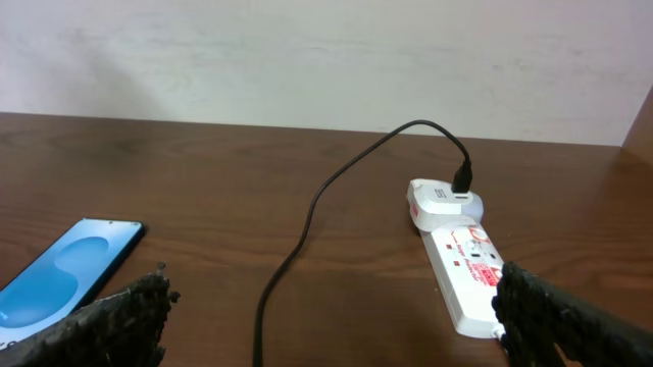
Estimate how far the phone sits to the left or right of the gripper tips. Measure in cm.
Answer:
Looks like 22.6 centimetres to the left.
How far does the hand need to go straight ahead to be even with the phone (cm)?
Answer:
14.5 centimetres or so.
